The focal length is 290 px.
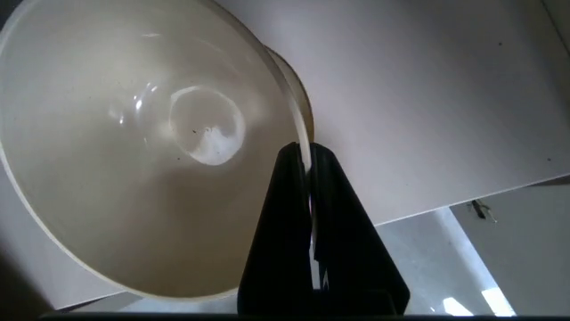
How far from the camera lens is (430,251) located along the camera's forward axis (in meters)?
0.575

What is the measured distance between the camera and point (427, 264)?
573mm

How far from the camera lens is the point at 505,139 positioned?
7.85 inches

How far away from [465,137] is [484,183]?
3.4 cm

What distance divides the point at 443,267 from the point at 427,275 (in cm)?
3.7

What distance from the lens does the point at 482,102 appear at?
0.202 m

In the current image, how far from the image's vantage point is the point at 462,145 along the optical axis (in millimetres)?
203

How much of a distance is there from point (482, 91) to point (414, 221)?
44.8cm

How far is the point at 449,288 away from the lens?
0.555 metres

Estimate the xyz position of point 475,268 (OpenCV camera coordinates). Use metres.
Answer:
(0.366, 0.208, 0.549)

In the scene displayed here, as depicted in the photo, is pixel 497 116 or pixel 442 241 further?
pixel 442 241

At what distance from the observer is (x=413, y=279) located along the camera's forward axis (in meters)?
0.575

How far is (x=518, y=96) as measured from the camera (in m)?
0.198

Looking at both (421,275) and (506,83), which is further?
(421,275)

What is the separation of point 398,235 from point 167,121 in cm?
53.7

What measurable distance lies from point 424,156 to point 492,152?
0.147ft

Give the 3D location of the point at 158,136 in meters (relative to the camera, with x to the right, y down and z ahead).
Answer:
(-0.089, -0.017, 0.206)

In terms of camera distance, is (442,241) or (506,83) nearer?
(506,83)

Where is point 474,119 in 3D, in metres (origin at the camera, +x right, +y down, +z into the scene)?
(0.134, -0.029, 0.202)

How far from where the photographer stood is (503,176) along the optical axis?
19.8 centimetres
